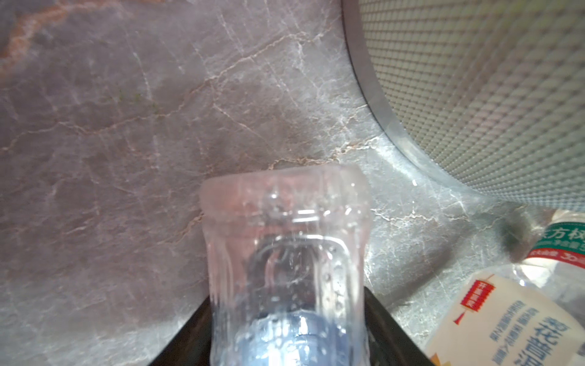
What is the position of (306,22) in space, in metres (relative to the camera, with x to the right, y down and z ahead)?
(0.009, -0.081, 0.112)

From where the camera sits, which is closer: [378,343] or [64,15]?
[378,343]

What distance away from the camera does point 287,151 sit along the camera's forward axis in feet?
0.370

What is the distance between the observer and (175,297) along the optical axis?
0.346ft

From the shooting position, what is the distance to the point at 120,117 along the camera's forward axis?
99 mm

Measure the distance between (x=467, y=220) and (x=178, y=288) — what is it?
0.177 meters

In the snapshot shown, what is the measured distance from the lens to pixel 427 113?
0.092 m

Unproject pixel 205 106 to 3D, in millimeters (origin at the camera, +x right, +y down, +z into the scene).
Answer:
(-43, -36, 105)

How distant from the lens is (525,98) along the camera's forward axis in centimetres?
6.3

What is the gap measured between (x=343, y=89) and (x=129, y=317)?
0.158 meters

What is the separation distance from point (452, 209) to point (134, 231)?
0.184m

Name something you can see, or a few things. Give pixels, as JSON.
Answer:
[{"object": "gripped bottle", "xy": [285, 253]}]

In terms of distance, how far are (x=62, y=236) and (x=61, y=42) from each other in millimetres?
84

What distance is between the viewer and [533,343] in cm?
8.7

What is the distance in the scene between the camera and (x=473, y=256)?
0.135 meters

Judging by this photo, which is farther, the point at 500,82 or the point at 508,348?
the point at 508,348

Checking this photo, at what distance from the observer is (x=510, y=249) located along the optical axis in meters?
0.140
